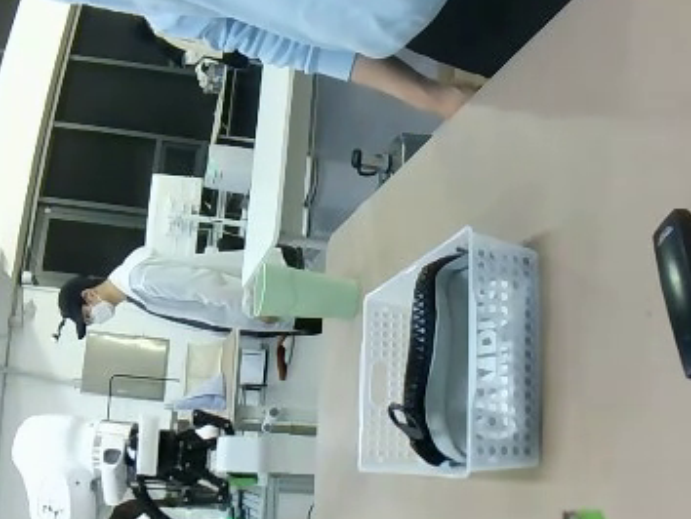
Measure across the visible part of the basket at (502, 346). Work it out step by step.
True size ≈ 21.2 cm
Edge pixels: (450, 240), (450, 477)
Apparent size = 477 - 240 = 237 px
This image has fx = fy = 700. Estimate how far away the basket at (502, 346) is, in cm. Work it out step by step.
Depth = focal length * true size / apparent size = 700 * 21.2 / 237 = 62.6 cm
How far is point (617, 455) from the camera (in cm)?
47.6
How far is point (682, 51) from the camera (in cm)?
43.8
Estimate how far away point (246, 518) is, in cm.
239.0
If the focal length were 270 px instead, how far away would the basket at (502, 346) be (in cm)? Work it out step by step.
Depth = focal length * true size / apparent size = 270 * 21.2 / 237 = 24.2 cm
